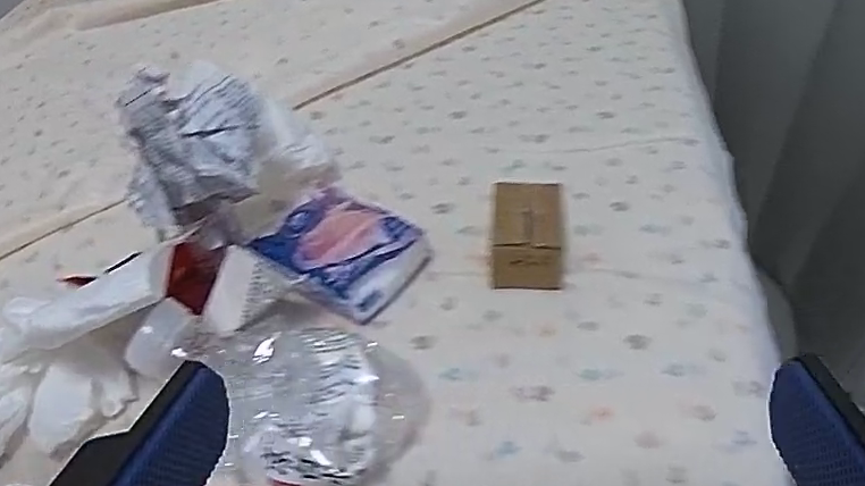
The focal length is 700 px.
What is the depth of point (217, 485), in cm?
22.8
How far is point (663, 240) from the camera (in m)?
0.332
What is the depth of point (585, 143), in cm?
39.8
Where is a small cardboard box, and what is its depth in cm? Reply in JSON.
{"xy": [526, 211], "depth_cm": 31.1}
